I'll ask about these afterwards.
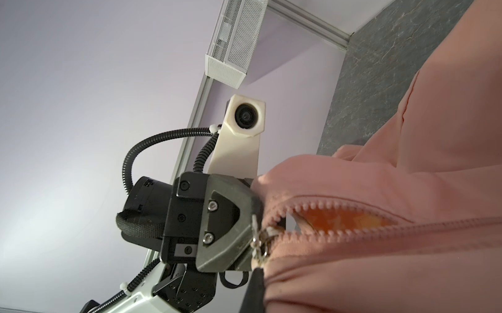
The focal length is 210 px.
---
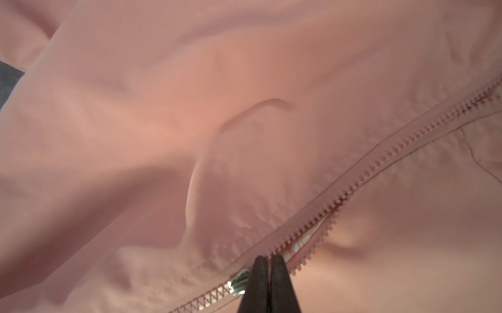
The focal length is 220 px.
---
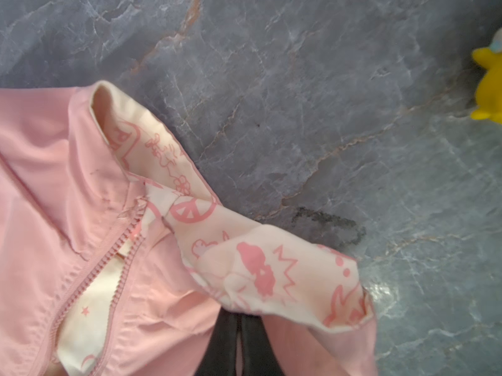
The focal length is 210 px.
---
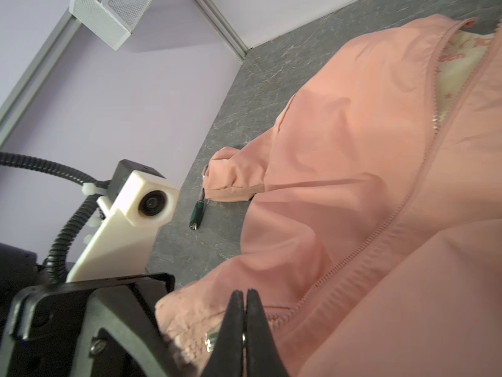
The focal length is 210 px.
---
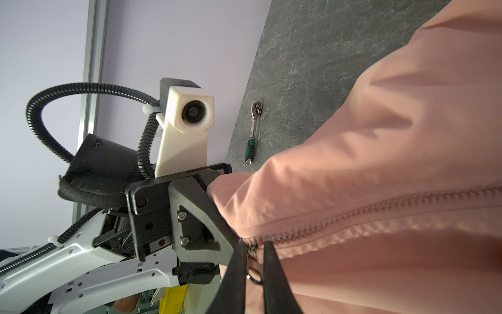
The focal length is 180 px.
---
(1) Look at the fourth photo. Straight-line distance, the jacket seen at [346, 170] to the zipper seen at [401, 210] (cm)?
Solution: About 7.9 cm
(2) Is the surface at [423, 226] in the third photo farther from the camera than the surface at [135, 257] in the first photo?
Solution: No
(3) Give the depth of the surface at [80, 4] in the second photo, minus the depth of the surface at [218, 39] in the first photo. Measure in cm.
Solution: -46.6 cm
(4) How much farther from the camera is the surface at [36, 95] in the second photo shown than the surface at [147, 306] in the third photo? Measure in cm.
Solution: 3.1 cm
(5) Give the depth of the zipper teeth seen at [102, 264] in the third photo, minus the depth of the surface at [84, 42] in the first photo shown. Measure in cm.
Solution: -48.5 cm
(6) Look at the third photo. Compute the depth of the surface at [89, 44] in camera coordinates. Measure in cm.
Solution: About 14.0 cm
